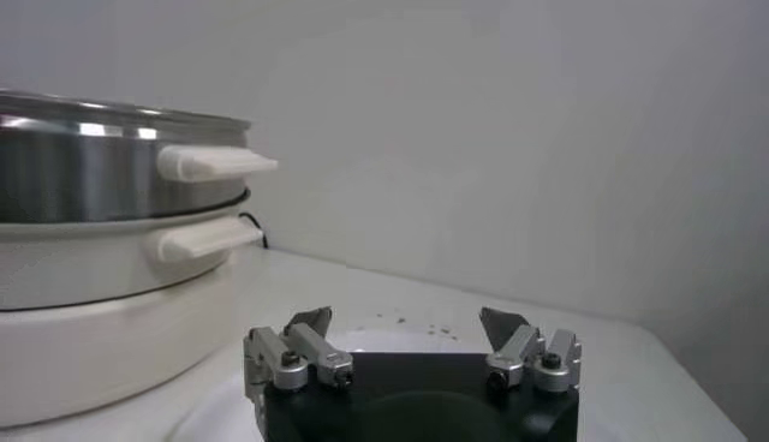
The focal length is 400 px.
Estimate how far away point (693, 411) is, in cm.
39.0
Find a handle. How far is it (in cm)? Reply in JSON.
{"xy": [188, 163], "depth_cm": 27.3}
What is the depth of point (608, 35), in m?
0.507
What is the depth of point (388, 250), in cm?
64.8
